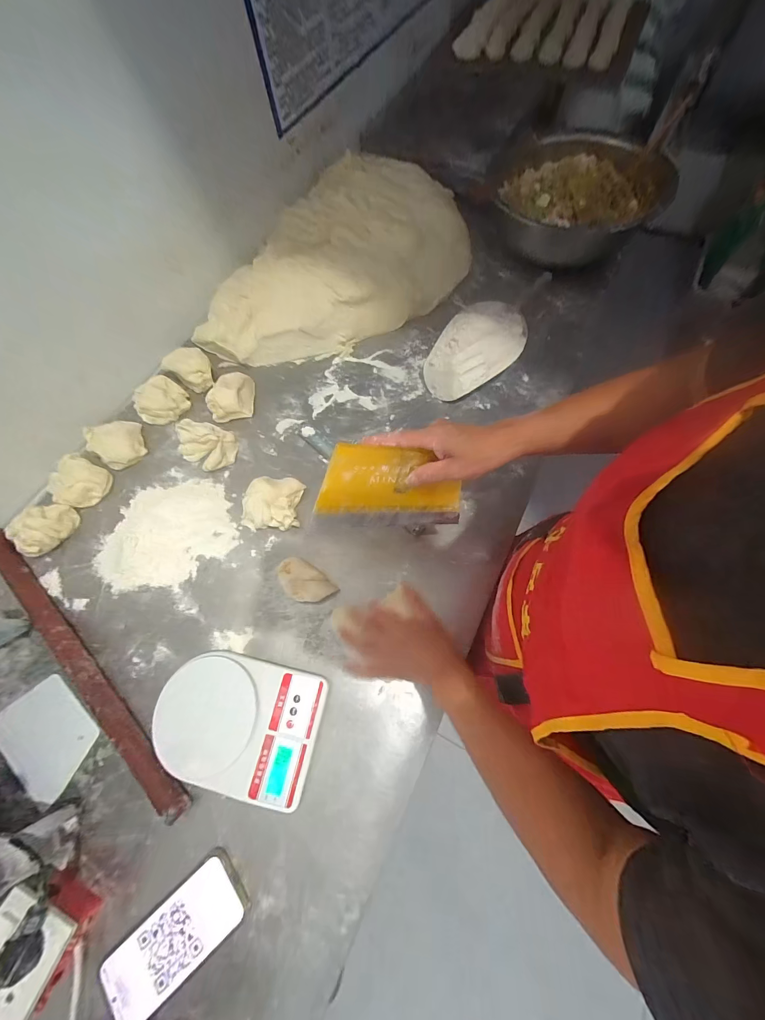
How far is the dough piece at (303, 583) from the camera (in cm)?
52.6
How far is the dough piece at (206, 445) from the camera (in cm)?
62.0
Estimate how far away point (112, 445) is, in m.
0.614
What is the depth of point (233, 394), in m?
0.642
